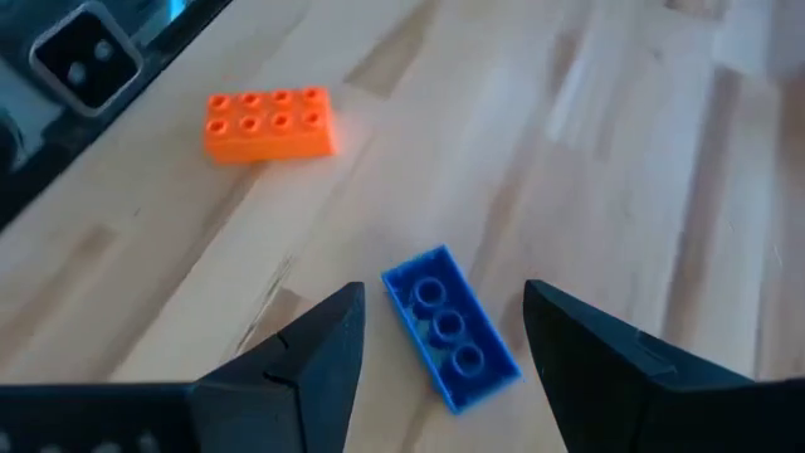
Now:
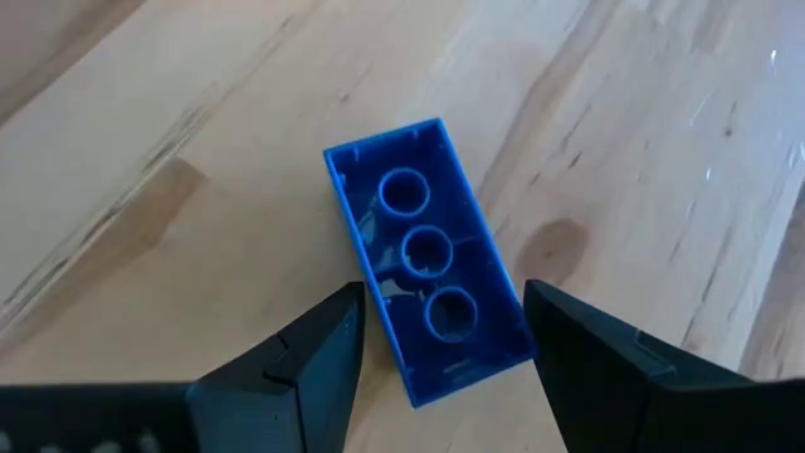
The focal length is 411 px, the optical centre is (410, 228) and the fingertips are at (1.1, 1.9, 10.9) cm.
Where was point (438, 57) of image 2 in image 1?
[431, 193]
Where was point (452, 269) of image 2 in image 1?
[465, 333]
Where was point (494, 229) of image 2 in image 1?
[484, 303]
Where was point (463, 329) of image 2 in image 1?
[475, 369]
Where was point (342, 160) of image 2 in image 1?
[392, 278]
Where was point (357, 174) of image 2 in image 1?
[401, 284]
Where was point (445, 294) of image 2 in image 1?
[462, 348]
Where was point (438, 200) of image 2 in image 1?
[451, 294]
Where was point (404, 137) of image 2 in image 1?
[422, 260]
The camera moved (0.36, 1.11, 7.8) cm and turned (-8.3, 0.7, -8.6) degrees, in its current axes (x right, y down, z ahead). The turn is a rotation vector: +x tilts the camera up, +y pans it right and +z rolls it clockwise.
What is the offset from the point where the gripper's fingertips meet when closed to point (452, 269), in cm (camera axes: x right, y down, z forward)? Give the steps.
Match in image 1: (465, 333)
Lens distortion: small
With the camera's turn undone = (465, 333) rotated by (8.3, -0.7, 8.6) degrees = (447, 278)
Shift in y = 278 - 269 = 9 px, too small to triangulate
Depth ≈ 10.4 cm
Right of the camera = (x - centre x) × depth / focal length = (452 - 410) × 10.4 / 411 = 1.1 cm
Down from the camera = (y - centre y) × depth / focal length = (269 - 228) × 10.4 / 411 = 1.0 cm
Offset = (right, down, depth) - fingertips = (1.1, 1.0, 10.4) - (1.1, 1.9, 10.9) = (0.0, -0.9, -0.5) cm
Would the fingertips close on that exact spot? yes
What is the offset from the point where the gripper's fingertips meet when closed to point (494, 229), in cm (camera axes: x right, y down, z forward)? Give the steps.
Match in image 1: (484, 303)
Lens distortion: small
With the camera's turn undone = (484, 303) rotated by (8.3, -0.7, 8.6) degrees = (470, 252)
Shift in x = 470 - 494 = -24 px
Pixels from centre = 470 - 410 = 60 px
Depth = (focal length × move right - pixels from centre × move ahead) / shift = (411 × 0.36 - 60 × 7.8) / (-24) = (147.96 - 468) / (-24) = -320.04 / (-24) = 13.3 cm
Right of the camera = (x - centre x) × depth / focal length = (494 - 410) × 13.3 / 411 = 2.7 cm
Down from the camera = (y - centre y) × depth / focal length = (229 - 228) × 13.3 / 411 = 0.0 cm
Offset = (right, down, depth) - fingertips = (2.7, 0.0, 13.3) - (1.1, 1.9, 10.9) = (1.6, -1.9, 2.4) cm
Would the fingertips close on that exact spot? no
